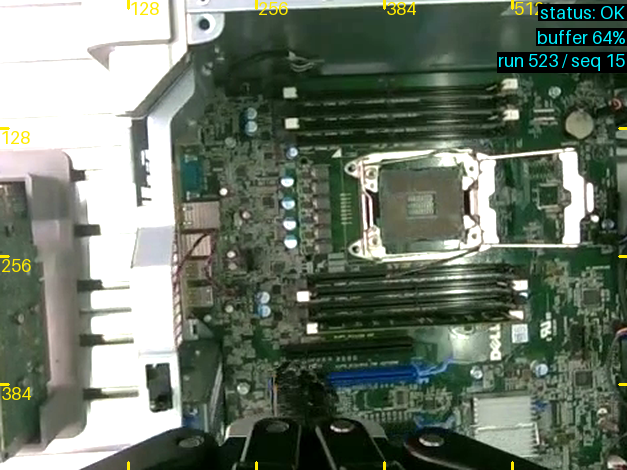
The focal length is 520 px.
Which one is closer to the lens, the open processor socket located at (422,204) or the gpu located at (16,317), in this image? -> the gpu
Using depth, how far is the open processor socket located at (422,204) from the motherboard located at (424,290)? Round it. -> roughly 0.06 m
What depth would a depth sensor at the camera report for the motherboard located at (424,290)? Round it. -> roughly 0.37 m
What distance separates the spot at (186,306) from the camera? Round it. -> roughly 0.33 m
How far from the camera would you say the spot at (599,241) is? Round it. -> roughly 0.38 m
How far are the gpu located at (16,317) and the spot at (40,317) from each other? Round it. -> roughly 0.03 m
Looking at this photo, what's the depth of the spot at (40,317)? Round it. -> roughly 0.34 m
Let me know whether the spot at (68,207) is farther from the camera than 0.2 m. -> yes
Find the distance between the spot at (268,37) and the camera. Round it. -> roughly 0.25 m
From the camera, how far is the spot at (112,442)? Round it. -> roughly 0.37 m
